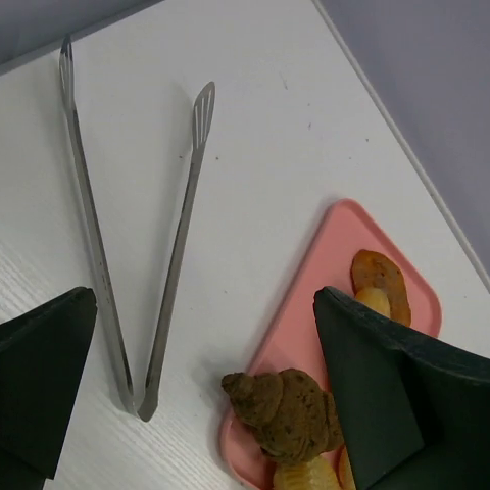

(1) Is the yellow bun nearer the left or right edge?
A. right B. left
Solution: A
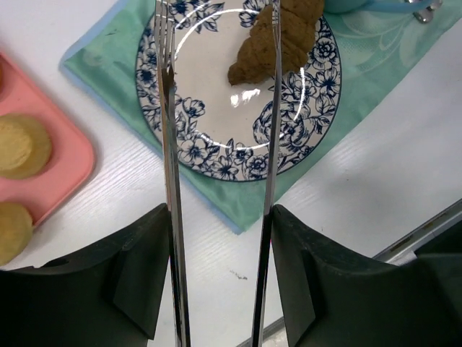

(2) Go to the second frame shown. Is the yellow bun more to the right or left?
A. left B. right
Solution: A
